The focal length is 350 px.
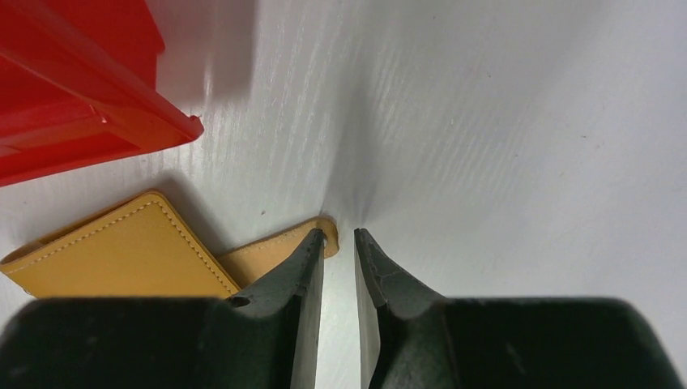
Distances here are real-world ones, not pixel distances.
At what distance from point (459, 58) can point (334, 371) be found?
179mm

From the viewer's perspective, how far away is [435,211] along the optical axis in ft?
0.515

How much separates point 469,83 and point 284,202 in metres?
0.087

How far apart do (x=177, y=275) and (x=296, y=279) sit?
0.089m

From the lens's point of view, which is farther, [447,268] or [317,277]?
[447,268]

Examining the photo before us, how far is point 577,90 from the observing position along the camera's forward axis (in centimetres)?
13.5

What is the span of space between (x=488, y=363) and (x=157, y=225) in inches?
5.63

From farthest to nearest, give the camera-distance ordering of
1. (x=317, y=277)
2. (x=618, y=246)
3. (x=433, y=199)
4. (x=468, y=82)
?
1. (x=618, y=246)
2. (x=433, y=199)
3. (x=468, y=82)
4. (x=317, y=277)

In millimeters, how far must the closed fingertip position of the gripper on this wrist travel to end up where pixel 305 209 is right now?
18

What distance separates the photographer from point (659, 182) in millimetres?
158

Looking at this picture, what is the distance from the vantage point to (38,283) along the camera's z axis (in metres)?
0.144

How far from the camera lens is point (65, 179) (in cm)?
13.7

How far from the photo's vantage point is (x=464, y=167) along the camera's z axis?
148 millimetres

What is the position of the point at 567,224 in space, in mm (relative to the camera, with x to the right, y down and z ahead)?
(108, 13, 166)

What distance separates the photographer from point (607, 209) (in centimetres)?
16.3

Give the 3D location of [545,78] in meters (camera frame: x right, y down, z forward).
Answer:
(0.077, -0.045, 0.132)

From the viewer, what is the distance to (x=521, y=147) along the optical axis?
0.145m

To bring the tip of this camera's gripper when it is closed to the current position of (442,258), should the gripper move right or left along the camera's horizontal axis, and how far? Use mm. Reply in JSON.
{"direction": "right", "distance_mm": 51}

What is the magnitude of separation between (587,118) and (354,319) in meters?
0.142

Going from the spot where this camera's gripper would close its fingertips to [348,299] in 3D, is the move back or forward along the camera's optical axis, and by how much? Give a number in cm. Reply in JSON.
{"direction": "forward", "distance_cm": 2.9}

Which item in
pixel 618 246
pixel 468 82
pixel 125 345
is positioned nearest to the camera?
pixel 125 345

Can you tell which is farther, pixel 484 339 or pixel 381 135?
pixel 381 135

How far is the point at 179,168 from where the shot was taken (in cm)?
13.9

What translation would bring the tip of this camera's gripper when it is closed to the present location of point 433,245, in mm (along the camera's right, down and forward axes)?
(45, 7, 16)

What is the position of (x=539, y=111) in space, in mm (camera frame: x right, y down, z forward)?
(78, -33, 138)

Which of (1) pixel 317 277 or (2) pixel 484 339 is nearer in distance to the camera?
(2) pixel 484 339

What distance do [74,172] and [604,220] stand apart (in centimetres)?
23.4
